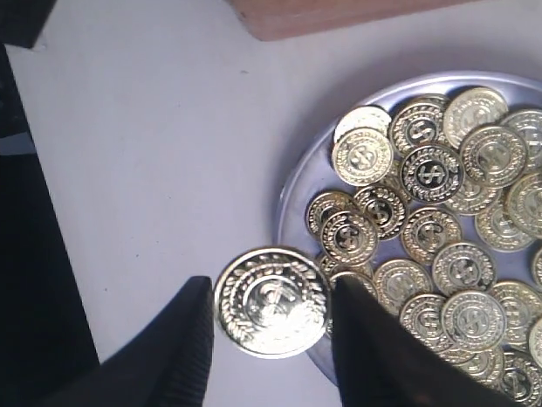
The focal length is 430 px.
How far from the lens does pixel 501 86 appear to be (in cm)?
22.8

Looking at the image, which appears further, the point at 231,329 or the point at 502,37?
the point at 502,37

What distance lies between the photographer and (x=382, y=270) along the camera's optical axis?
0.26 m

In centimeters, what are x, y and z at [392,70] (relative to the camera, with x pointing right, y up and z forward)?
(7.1, 7.8, 25.2)

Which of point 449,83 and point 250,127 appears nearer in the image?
point 449,83

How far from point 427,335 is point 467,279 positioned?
0.132 ft

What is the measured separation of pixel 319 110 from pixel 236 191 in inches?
2.95

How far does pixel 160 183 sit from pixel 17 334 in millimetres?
166

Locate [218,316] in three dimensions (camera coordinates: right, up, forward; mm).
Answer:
(-15, -31, 121)

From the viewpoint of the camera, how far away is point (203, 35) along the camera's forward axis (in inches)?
10.89

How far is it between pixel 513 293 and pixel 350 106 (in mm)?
141

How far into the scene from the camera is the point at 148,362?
75mm

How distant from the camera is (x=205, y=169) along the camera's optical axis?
286 mm

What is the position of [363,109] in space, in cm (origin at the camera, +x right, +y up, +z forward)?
(5.2, 5.3, 24.3)

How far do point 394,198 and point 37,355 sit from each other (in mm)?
286

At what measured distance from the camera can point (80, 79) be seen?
0.984ft

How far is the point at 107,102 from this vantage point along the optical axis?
29.7cm

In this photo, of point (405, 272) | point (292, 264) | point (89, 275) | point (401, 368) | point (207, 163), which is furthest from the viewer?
point (89, 275)

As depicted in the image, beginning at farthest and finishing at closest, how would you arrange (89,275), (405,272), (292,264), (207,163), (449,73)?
(89,275) > (207,163) > (405,272) > (449,73) > (292,264)

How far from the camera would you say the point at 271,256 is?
118 millimetres

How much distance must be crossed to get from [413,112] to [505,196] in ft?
0.22

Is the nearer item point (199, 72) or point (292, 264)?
point (292, 264)

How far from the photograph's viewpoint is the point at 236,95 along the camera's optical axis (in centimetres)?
27.6
